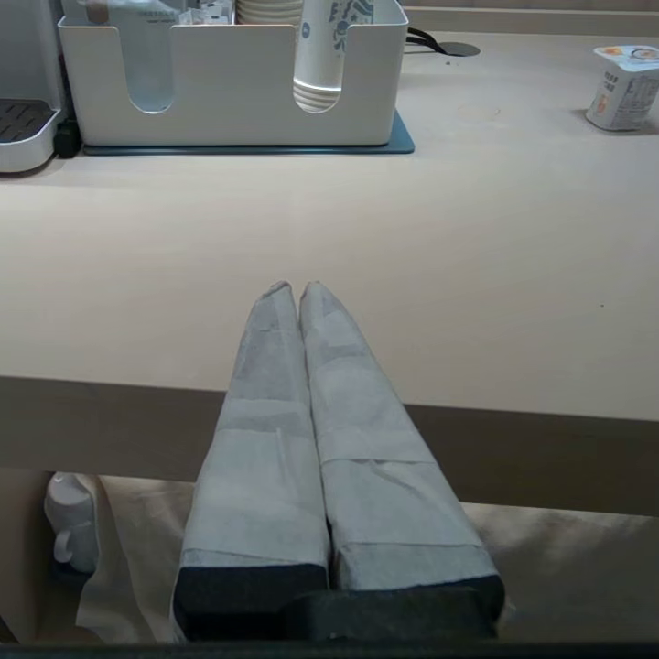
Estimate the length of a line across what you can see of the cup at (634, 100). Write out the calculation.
True size ≈ 7.7 cm
Opposite edges: (630, 131), (642, 46)
Size in pixels = sqrt((642 - 630)^2 + (131 - 46)^2) = 86 px
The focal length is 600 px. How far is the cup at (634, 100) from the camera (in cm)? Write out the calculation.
Distance = focal length * true size / size in pixels = 600 * 7.7 / 86 = 53.7 cm
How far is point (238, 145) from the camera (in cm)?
53.9
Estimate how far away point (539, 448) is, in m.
0.333
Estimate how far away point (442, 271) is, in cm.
40.5
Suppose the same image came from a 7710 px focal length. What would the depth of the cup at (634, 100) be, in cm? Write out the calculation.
Distance = focal length * true size / size in pixels = 7710 * 7.7 / 86 = 690.3 cm
